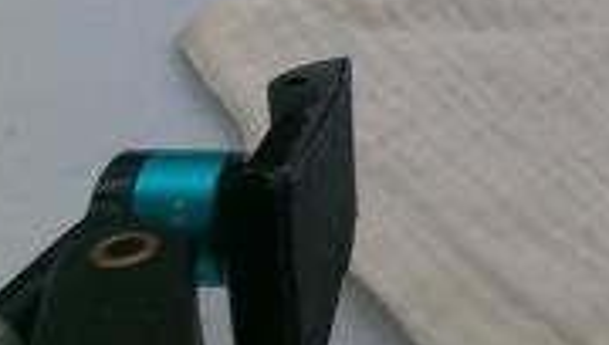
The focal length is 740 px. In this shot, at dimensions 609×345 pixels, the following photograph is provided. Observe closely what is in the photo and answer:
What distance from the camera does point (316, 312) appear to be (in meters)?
0.08

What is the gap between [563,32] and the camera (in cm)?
21.8

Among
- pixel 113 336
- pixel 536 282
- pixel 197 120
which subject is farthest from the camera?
pixel 197 120

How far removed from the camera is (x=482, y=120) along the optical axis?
0.20 meters

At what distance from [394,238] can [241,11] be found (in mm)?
85

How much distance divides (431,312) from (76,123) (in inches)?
3.94

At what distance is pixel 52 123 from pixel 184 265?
13.8 cm

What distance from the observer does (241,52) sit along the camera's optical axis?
0.694 ft

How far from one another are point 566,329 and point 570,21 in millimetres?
103

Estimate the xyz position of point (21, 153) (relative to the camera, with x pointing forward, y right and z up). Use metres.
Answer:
(0.193, -0.066, 0.005)

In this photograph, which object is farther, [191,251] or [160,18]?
[160,18]

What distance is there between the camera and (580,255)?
17.6 centimetres

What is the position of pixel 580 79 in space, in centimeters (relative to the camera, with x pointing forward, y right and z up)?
(20.7, 8.2, 2.7)

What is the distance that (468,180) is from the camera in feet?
0.62

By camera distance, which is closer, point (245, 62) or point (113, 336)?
point (113, 336)

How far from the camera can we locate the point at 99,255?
0.242 feet

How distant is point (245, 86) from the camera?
0.20 m

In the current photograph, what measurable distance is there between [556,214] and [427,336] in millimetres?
47

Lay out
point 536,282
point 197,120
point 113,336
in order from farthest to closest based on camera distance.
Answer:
point 197,120 > point 536,282 > point 113,336

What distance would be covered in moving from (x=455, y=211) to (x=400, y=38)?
0.06 metres

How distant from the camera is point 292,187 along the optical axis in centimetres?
7.6

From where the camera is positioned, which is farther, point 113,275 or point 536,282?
point 536,282

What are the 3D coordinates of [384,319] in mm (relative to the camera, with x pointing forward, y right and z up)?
(169, 18, -33)
